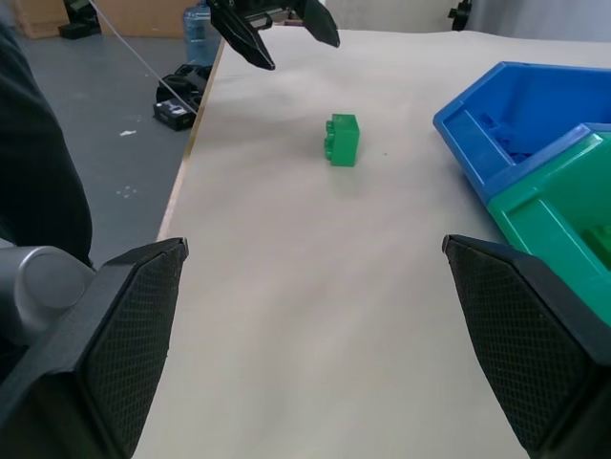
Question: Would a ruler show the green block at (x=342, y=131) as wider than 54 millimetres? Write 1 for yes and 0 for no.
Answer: 0

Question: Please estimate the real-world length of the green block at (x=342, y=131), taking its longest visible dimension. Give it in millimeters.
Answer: 42

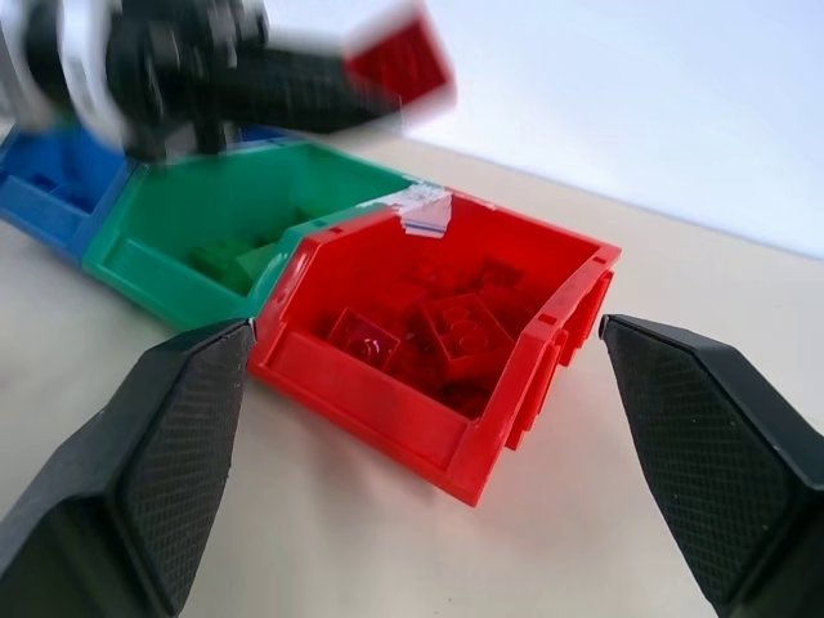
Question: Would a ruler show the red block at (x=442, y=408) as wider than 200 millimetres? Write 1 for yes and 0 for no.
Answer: 0

